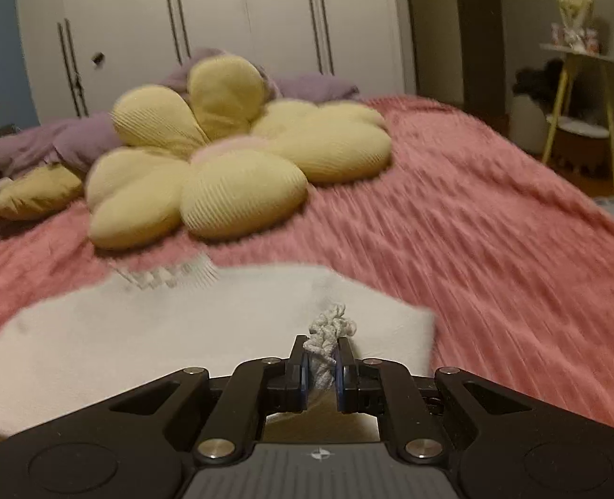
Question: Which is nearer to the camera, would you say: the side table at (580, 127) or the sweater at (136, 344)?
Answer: The sweater.

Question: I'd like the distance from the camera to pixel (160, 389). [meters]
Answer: 0.079 m.

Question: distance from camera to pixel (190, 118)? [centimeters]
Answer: 61.1 cm.

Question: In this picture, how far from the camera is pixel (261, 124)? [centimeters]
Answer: 65.5 cm.

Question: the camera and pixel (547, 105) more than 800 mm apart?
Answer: Yes.

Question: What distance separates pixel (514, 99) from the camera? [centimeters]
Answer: 179.3 cm.

